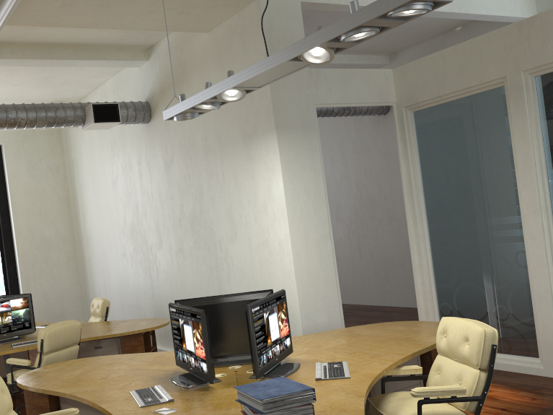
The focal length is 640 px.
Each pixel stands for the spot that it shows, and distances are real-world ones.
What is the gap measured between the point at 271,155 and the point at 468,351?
10.5 feet

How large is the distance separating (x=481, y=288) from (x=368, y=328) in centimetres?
175

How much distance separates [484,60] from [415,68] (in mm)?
858

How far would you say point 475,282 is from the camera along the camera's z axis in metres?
7.26

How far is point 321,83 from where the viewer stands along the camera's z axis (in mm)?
7157

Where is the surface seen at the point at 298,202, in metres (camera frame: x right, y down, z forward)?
(0.22, -0.05, 6.83)

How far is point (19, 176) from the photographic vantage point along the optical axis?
11.7 m

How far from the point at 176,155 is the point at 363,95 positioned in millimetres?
2577

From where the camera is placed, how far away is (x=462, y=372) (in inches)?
171

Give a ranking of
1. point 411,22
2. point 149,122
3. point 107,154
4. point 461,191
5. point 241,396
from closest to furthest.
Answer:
1. point 241,396
2. point 461,191
3. point 149,122
4. point 411,22
5. point 107,154

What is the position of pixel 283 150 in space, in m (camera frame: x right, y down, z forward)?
(0.06, -0.59, 6.78)

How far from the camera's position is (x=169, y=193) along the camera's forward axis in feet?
28.8

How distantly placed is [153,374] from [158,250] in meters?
4.36

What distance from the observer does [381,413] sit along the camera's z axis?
4.41 meters

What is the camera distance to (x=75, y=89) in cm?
1037

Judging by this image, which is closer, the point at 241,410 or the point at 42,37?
the point at 241,410

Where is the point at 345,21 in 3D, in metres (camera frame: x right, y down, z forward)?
(0.39, -1.09, 3.91)

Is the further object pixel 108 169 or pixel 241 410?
pixel 108 169

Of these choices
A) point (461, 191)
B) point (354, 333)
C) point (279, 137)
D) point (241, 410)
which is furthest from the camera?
point (461, 191)

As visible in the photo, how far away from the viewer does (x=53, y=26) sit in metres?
6.47

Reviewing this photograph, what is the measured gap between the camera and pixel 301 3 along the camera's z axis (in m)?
7.15

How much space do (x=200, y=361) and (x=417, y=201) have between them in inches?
160
